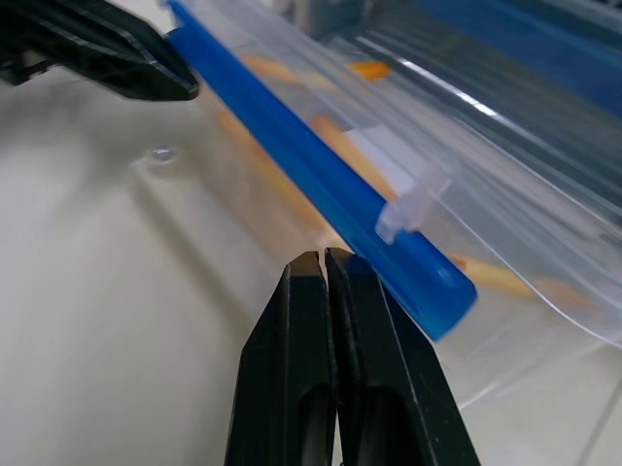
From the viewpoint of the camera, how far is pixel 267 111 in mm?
114

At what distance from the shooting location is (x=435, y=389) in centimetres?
5.8

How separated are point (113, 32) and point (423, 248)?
0.122 m

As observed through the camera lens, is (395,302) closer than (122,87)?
Yes

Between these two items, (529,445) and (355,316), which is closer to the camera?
(355,316)

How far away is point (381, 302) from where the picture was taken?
7.0 centimetres

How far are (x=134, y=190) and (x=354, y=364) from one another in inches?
6.65

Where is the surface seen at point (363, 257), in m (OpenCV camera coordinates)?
(0.014, 0.007, 0.094)

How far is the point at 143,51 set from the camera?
0.131 metres

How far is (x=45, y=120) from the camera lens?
0.224 metres

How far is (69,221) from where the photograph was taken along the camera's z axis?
178 mm

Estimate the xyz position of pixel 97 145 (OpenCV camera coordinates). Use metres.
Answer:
(-0.115, -0.048, 0.213)

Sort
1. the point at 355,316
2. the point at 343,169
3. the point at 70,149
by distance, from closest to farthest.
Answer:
1. the point at 355,316
2. the point at 343,169
3. the point at 70,149

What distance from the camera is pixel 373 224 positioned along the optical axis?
0.094m

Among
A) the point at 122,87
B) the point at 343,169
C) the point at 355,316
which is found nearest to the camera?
the point at 355,316

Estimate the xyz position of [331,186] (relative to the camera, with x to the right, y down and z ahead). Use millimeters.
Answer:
(7, -12, 101)

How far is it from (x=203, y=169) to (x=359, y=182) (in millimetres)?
126

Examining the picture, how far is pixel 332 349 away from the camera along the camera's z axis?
6.3 centimetres

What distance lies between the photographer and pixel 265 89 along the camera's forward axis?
4.64 inches

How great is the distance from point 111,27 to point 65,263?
3.84 inches

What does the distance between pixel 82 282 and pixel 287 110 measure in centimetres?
11.4

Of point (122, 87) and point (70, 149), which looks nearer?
point (122, 87)

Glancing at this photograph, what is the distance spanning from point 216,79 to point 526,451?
16.1 centimetres
